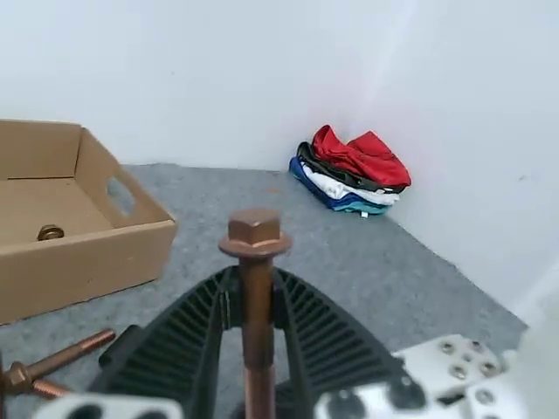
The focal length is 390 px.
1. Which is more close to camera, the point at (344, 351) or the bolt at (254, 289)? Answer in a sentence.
The point at (344, 351) sits closer.
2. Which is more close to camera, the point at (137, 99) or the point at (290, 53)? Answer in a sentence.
The point at (137, 99) sits closer.
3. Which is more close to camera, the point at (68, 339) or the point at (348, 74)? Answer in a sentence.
The point at (68, 339) sits closer.
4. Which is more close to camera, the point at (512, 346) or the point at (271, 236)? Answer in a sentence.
The point at (271, 236) sits closer.
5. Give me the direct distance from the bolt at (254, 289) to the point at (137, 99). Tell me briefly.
approx 455 mm
